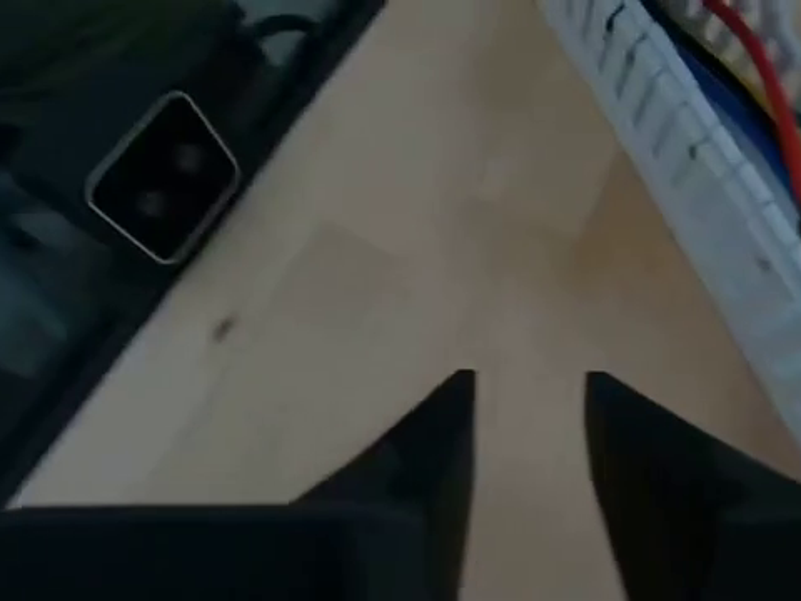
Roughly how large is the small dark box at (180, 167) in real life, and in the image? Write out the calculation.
True size ≈ 4.3 cm
Opposite edges: (122, 234), (214, 128)
Size in pixels = sqrt((214 - 122)^2 + (234 - 128)^2) = 140 px
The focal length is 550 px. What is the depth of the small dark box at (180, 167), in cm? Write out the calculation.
Distance from the camera = focal length * true size / size in pixels = 550 * 4.3 / 140 = 16.9 cm
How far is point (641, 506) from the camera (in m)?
0.075
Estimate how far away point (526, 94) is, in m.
0.223
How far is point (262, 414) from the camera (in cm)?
17.7
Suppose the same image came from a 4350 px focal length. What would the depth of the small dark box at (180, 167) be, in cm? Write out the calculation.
Distance from the camera = focal length * true size / size in pixels = 4350 * 4.3 / 140 = 133.6 cm
